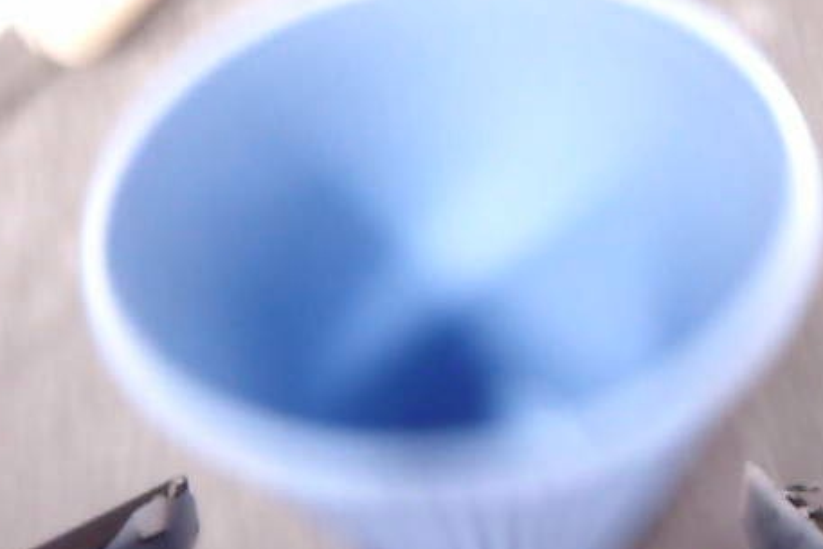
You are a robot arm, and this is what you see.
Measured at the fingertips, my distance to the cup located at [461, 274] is 4.2 cm.
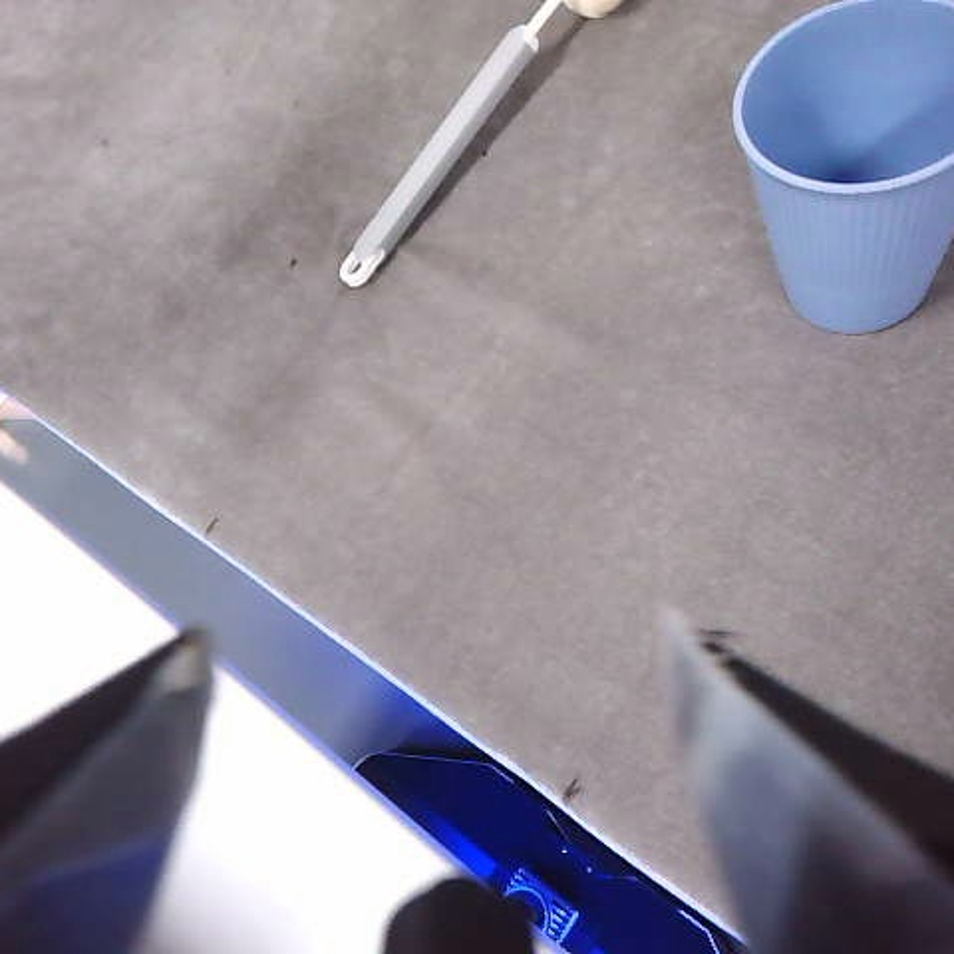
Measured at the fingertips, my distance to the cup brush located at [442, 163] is 38.8 cm.
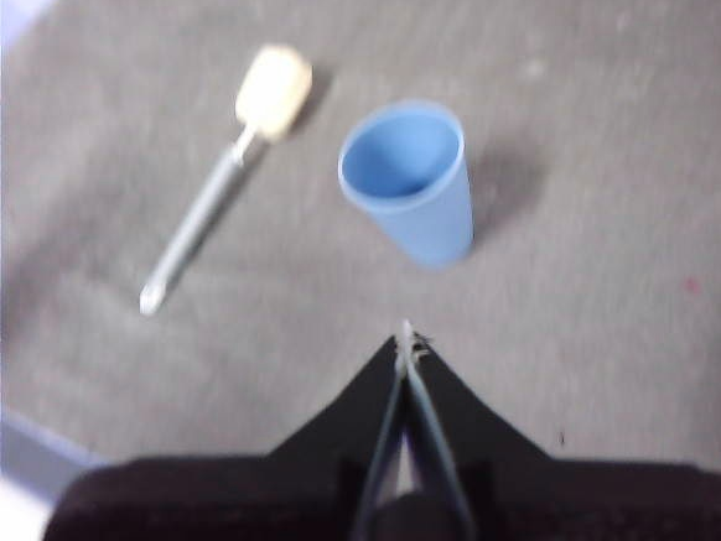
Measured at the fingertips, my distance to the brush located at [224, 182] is 43.0 cm.
